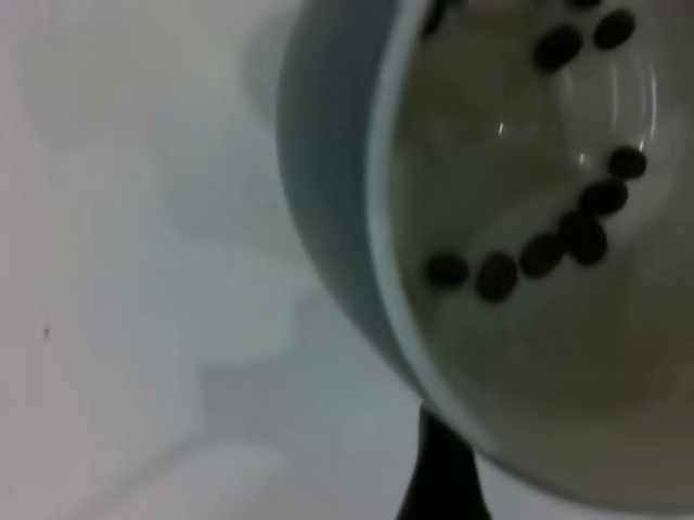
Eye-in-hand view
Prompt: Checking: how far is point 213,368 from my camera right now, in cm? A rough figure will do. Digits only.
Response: 17

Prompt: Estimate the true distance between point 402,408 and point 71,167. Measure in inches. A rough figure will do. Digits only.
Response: 4

